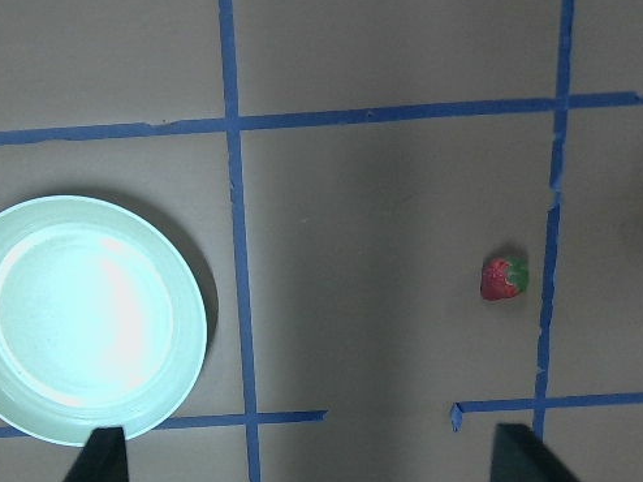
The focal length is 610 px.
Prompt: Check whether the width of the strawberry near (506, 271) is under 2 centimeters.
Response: Nope

